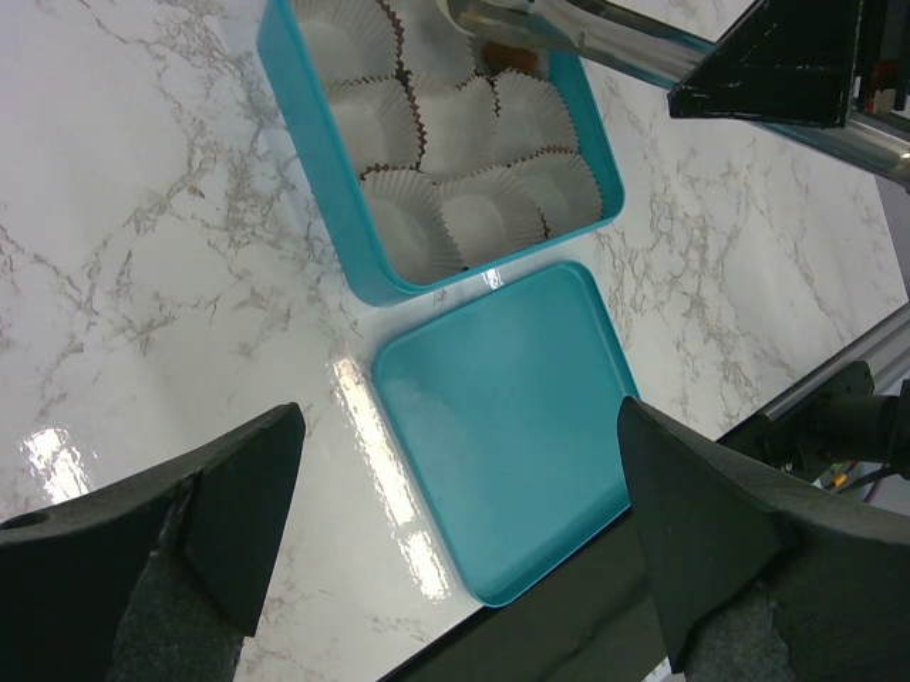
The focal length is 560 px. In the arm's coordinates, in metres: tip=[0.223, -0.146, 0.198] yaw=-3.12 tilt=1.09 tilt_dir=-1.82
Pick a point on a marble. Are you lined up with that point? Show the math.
Marble: at (178, 301)
Going straight down, the gripper lands at: (308, 417)
Gap right in the image ≈ -0.071 m
Gap up in the image ≈ 0.060 m
Image right, in the arm's axes = (cos(yaw), sin(yaw)) = (cos(-3.12), sin(-3.12)) = (-1.000, -0.022)
Image up, in the arm's axes = (-sin(yaw), cos(yaw)) = (0.022, -1.000)
Move = gap right · image right + gap up · image up = -0.071 · (-1.000, -0.022) + 0.060 · (0.022, -1.000) = (0.072, -0.058) m
New position = tip + move = (0.223, -0.146) + (0.072, -0.058) = (0.295, -0.204) m
Distance to move = √(0.072² + (-0.058)²) = 0.092 m
Lined up (within 0.02 m)? 0.092 ≥ 0.02, so no
